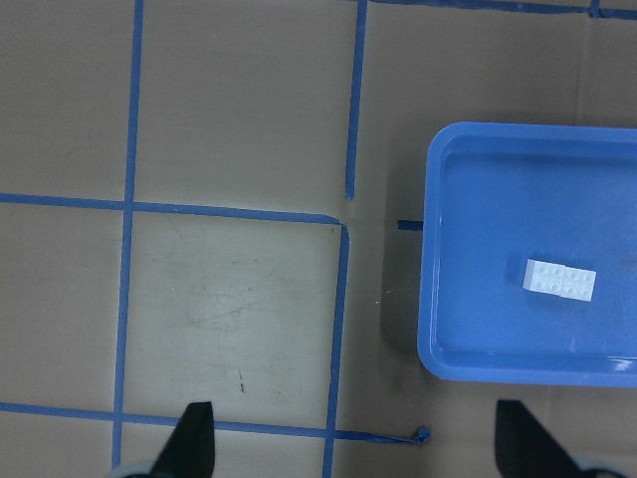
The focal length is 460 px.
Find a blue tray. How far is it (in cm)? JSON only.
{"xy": [519, 193], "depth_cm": 49.6}
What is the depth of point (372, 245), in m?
0.51
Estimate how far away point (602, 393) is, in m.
0.51
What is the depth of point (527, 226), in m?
0.50
